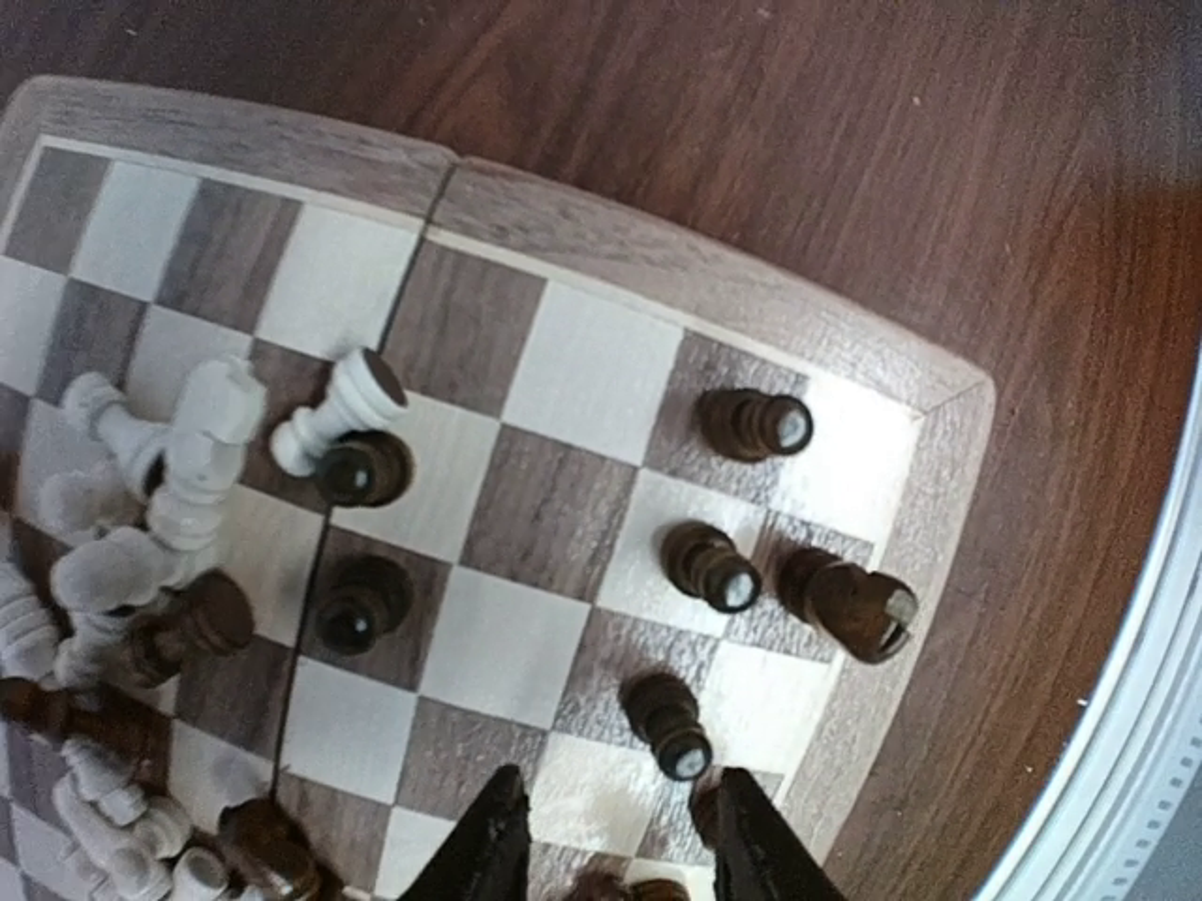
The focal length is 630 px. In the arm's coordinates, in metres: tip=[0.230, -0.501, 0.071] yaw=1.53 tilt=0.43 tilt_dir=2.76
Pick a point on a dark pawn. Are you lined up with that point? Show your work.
Dark pawn: at (662, 704)
Where the gripper would land: (598, 707)
Offset right in the picture ≈ 0.012 m
Offset up in the picture ≈ 0.003 m
Picture right, in the arm's axes = (cos(yaw), sin(yaw)) = (cos(1.53), sin(1.53)) = (0.041, 0.999)
Picture up, in the arm's axes = (-sin(yaw), cos(yaw)) = (-0.999, 0.041)
Move = offset right × picture right + offset up × picture up = 0.012 × (0.041, 0.999) + 0.003 × (-0.999, 0.041) = (-0.003, 0.012) m
Goal = tip + move = (0.230, -0.501) + (-0.003, 0.012) = (0.227, -0.489) m
Distance to move = √((-0.003)² + 0.012²) = 0.012 m
Lined up (within 0.02 m)? 0.012 < 0.02, so yes
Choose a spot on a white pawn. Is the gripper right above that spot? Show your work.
White pawn: at (365, 398)
Where the gripper would land: (598, 707)
Offset right in the picture ≈ -0.044 m
Offset up in the picture ≈ 0.065 m
Picture right, in the arm's axes = (cos(yaw), sin(yaw)) = (cos(1.53), sin(1.53)) = (0.041, 0.999)
Picture up, in the arm's axes = (-sin(yaw), cos(yaw)) = (-0.999, 0.041)
Move = offset right × picture right + offset up × picture up = -0.044 × (0.041, 0.999) + 0.065 × (-0.999, 0.041) = (-0.067, -0.041) m
Goal = tip + move = (0.230, -0.501) + (-0.067, -0.041) = (0.163, -0.542) m
Distance to move = √((-0.067)² + (-0.041)²) = 0.079 m
Lined up (within 0.02 m)? 0.079 ≥ 0.02, so no
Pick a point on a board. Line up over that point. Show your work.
Board: at (553, 323)
Where the gripper would land: (598, 707)
Offset right in the picture ≈ -0.009 m
Offset up in the picture ≈ 0.082 m
Picture right, in the arm's axes = (cos(yaw), sin(yaw)) = (cos(1.53), sin(1.53)) = (0.041, 0.999)
Picture up, in the arm's axes = (-sin(yaw), cos(yaw)) = (-0.999, 0.041)
Move = offset right × picture right + offset up × picture up = -0.009 × (0.041, 0.999) + 0.082 × (-0.999, 0.041) = (-0.082, -0.006) m
Goal = tip + move = (0.230, -0.501) + (-0.082, -0.006) = (0.148, -0.507) m
Distance to move = √((-0.082)² + (-0.006)²) = 0.082 m
Lined up to begin with (within 0.02 m)? 0.082 ≥ 0.02, so no
